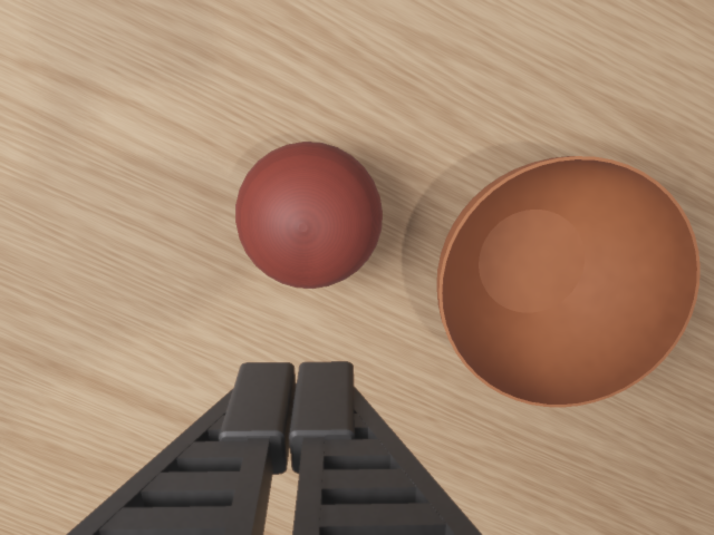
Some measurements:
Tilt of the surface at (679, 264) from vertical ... 7 degrees
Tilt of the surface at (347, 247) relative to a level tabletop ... 37 degrees
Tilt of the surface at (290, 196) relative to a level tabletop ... 23 degrees
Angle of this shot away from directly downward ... 13 degrees
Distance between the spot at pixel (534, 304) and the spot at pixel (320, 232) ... 13.6 centimeters
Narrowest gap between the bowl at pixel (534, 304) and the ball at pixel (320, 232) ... 2.9 centimeters
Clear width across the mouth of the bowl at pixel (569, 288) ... 11.0 centimeters
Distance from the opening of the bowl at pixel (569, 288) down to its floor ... 5.2 centimeters
